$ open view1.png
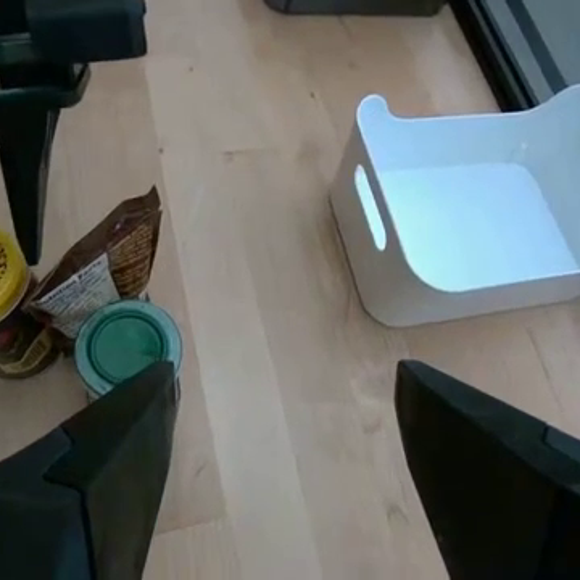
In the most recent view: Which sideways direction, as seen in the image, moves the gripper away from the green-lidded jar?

right

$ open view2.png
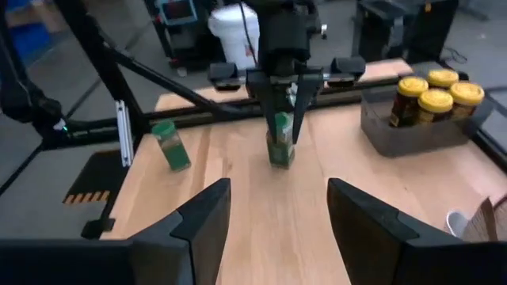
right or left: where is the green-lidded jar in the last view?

left

